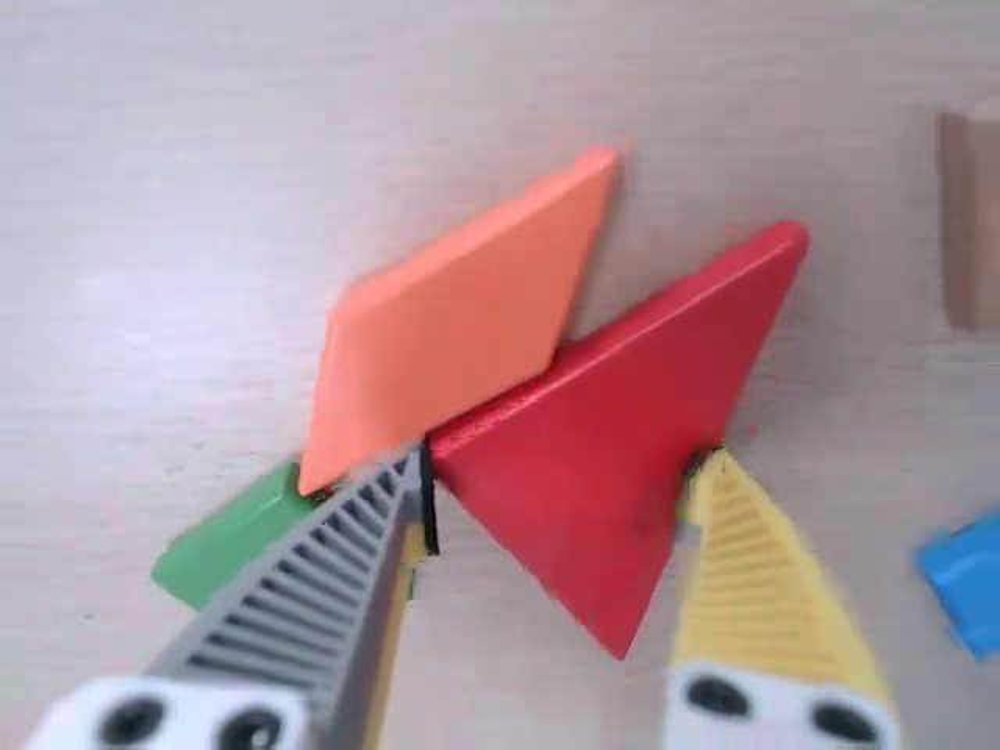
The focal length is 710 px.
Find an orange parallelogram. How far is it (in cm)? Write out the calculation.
Pixel: (455, 338)
Opposite edges: (420, 251), (500, 393)
Span in the image = √((500 - 420)² + (393 - 251)²) = 163 px
Physical span ≈ 2.5 cm
Distance from the camera = focal length × physical span / span in the image = 710 × 2.5 / 163 = 10.9 cm
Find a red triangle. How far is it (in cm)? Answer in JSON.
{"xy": [610, 453], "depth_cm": 11.7}
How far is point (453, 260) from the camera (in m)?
0.10
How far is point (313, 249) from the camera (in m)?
0.11
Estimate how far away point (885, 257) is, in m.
0.10
